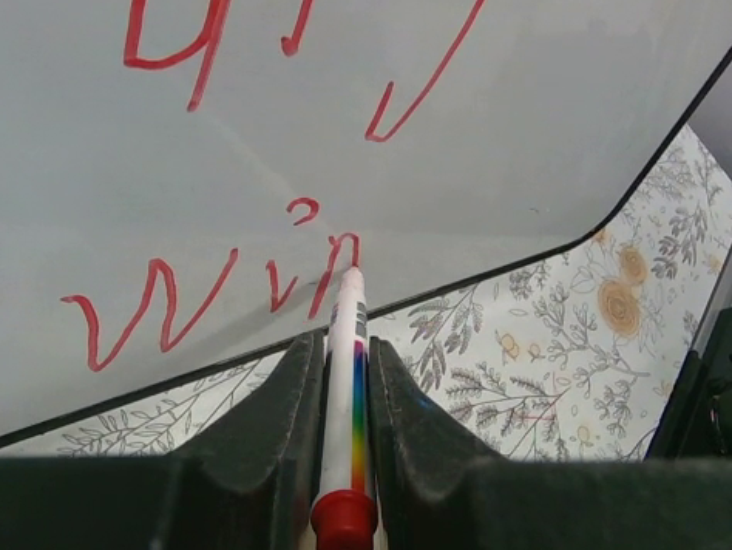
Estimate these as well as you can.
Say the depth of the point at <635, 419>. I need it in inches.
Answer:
14.6 inches
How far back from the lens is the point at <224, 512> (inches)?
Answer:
1.7 inches
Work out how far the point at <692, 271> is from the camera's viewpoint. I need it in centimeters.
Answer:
45.9 centimeters
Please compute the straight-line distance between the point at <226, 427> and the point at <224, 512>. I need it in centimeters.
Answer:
4.6 centimeters
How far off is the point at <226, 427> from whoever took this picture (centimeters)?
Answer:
8.8 centimeters
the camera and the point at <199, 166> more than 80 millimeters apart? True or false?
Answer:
true
